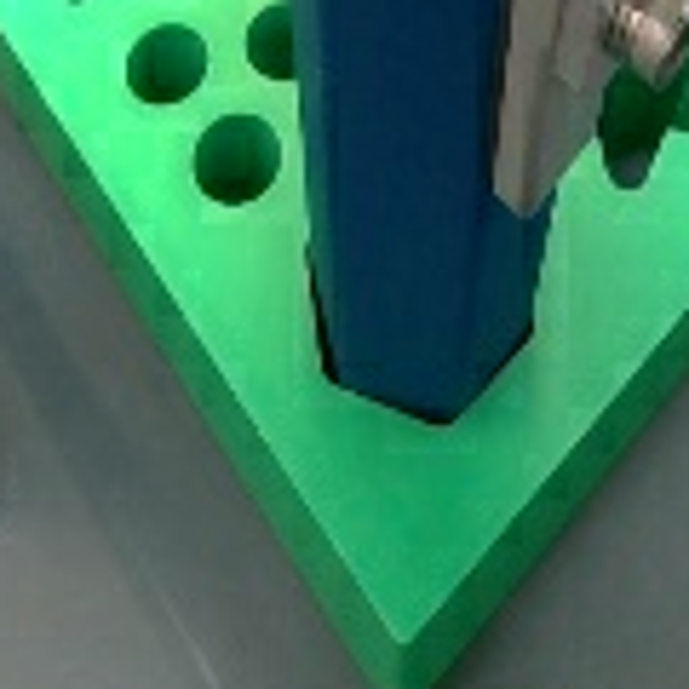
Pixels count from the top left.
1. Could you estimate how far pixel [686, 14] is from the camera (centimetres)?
I'd estimate 10.6 centimetres.
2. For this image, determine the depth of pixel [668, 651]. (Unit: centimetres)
Close to 22.2 centimetres.
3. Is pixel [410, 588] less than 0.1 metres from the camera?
no
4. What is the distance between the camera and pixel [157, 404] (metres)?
Pixel [157, 404] sits about 0.252 metres away.
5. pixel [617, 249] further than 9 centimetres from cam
yes
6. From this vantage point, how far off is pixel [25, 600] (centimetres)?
Close to 23.3 centimetres.
